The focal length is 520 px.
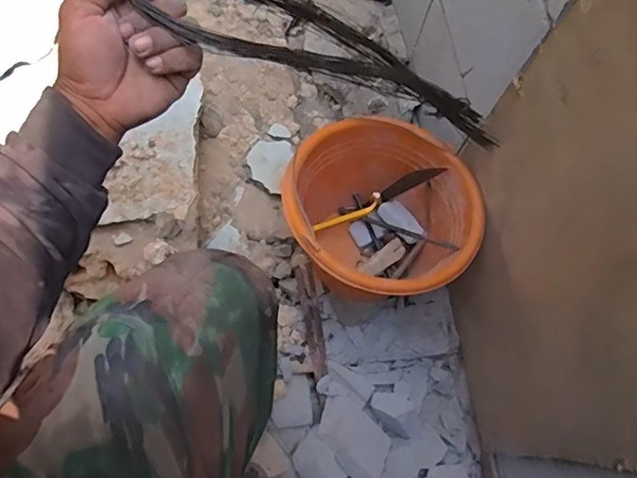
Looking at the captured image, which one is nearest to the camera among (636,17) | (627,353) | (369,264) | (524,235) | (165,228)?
(636,17)

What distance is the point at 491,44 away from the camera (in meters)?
0.817

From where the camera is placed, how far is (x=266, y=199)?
32.65 inches

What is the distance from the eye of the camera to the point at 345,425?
0.757 m

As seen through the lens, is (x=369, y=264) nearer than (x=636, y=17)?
No

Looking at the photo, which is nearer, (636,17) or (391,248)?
(636,17)

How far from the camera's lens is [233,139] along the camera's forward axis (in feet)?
2.781

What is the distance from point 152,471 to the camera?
423mm

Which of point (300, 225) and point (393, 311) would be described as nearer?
point (300, 225)

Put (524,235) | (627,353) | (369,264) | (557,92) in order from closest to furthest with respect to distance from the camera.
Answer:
(627,353) → (557,92) → (524,235) → (369,264)

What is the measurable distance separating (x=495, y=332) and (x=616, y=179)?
1.068ft

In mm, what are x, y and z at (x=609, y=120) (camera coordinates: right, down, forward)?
(240, -98, 436)

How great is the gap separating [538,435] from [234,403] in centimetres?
36.7

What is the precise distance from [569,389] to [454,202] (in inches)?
10.83

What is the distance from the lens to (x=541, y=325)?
0.590 metres

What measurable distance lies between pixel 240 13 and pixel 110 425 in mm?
755

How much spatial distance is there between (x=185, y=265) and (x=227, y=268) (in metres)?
0.040

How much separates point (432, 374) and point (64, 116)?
655 millimetres

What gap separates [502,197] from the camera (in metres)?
0.647

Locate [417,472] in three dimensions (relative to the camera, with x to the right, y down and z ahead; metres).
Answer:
(0.143, 0.340, 0.779)

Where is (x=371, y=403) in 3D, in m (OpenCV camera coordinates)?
(0.078, 0.243, 0.782)

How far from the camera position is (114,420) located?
425mm

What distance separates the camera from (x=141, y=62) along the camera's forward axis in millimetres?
420
